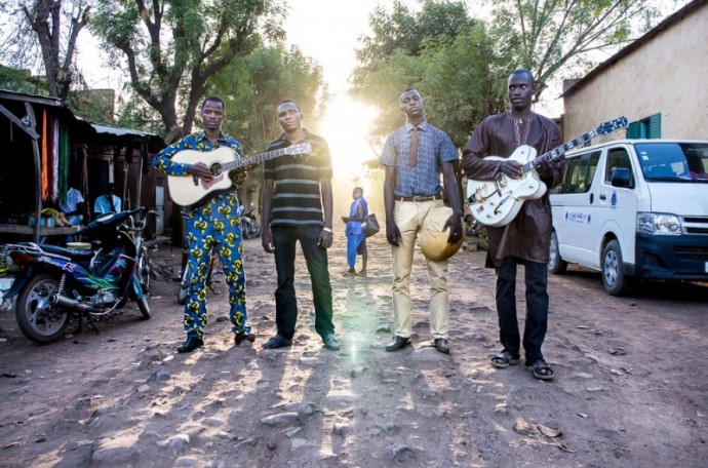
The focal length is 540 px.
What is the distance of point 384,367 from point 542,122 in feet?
6.58

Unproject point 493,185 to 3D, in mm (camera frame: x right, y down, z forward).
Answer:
(987, -346, 3811)

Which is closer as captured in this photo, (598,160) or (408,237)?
(408,237)

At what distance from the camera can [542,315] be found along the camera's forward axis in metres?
3.53

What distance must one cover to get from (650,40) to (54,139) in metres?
12.2

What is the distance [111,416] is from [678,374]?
12.1ft

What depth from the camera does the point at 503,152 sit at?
378 centimetres

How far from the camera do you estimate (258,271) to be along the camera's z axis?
9.98m

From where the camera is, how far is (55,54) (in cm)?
1405

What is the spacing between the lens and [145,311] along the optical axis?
592 cm

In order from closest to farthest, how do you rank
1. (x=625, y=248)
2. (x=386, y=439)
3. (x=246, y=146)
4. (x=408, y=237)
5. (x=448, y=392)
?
(x=386, y=439) < (x=448, y=392) < (x=408, y=237) < (x=625, y=248) < (x=246, y=146)

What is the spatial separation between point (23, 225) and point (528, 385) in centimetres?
733

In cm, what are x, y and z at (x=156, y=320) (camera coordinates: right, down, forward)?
(-218, 96, 591)

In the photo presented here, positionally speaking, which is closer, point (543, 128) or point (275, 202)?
point (543, 128)

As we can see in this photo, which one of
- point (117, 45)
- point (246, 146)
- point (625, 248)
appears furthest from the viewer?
point (246, 146)

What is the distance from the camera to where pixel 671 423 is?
9.39 ft

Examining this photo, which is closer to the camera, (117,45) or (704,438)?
(704,438)

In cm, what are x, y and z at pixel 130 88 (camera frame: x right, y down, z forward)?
(-665, -433, 1600)

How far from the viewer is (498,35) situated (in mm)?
15125

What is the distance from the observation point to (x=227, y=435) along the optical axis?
106 inches

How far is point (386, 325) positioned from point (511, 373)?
5.51 feet

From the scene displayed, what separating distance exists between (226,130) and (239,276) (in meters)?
24.8

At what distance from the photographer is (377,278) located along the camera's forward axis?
898 cm
